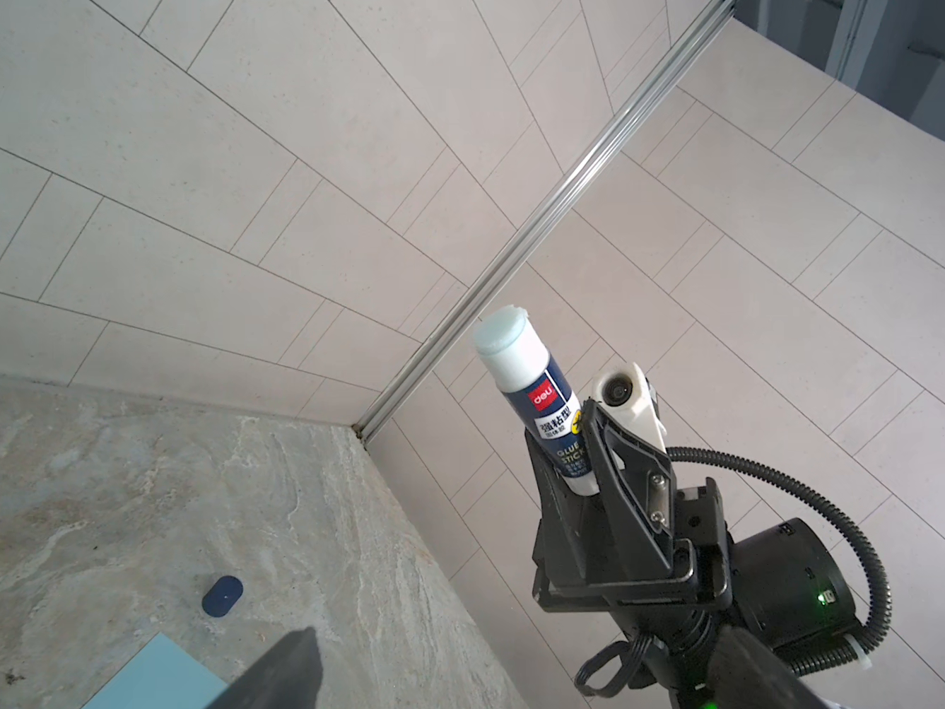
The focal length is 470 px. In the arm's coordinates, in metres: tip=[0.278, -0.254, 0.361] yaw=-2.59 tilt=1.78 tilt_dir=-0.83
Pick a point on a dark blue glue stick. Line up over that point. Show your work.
Dark blue glue stick: pixel (513, 353)
Going straight down, the gripper lands: below the image
Offset right in the image ≈ -0.029 m
Offset up in the image ≈ 0.094 m
Image right, in the arm's axes = (cos(yaw), sin(yaw)) = (cos(-2.59), sin(-2.59)) = (-0.852, -0.524)
Image up, in the arm's axes = (-sin(yaw), cos(yaw)) = (0.524, -0.852)
Move = offset right * image right + offset up * image up = -0.029 * (-0.852, -0.524) + 0.094 * (0.524, -0.852) = (0.074, -0.065) m
Target = tip + move = (0.278, -0.254) + (0.074, -0.065) = (0.352, -0.319) m
Length of the move = sqrt(0.074^2 + (-0.065)^2) = 0.098 m
Lined up before moving (within 0.02 m)? 0.098 >= 0.02, so no
